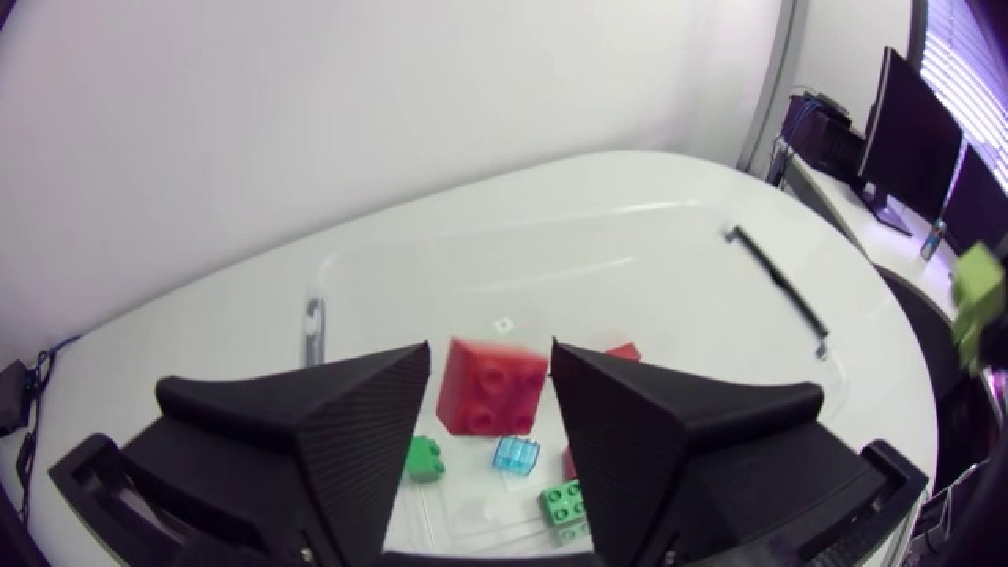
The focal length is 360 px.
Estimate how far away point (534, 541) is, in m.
0.211
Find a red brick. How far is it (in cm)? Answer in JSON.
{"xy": [492, 386], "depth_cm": 9.6}
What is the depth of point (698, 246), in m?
0.480
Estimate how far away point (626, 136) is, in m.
0.749
